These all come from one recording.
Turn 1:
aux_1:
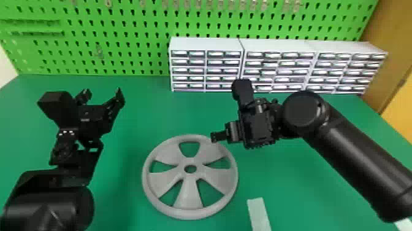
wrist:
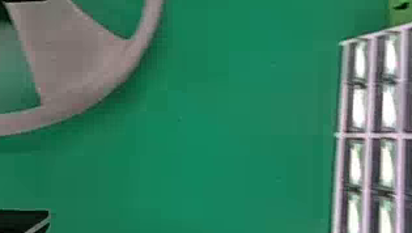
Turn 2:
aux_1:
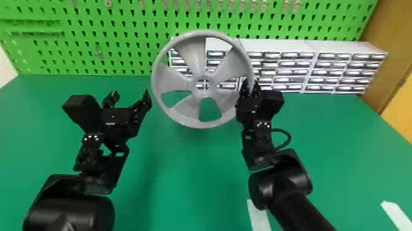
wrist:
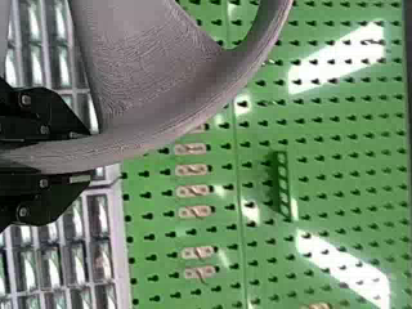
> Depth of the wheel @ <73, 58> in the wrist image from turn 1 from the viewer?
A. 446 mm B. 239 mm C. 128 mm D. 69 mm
B.
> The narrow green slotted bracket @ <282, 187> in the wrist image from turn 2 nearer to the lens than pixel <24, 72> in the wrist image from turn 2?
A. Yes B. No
B.
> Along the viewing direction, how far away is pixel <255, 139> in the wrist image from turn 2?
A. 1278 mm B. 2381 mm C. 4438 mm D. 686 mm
D.
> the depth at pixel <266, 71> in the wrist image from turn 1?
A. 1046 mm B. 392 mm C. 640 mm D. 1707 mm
B.
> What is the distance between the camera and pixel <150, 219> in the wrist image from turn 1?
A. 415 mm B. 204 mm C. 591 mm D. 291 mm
D.
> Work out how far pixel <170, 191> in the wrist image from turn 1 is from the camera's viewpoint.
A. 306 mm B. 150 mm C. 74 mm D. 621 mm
A.
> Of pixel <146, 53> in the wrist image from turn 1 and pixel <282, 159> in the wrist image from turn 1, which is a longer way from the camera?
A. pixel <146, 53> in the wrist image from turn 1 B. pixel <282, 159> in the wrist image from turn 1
B.
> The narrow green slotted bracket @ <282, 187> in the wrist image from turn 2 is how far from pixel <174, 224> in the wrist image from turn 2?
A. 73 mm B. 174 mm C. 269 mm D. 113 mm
C.
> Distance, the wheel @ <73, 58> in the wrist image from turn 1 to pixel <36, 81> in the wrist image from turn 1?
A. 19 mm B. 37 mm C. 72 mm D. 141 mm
B.
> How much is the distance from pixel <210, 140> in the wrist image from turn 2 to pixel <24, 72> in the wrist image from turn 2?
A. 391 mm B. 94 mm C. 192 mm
A.
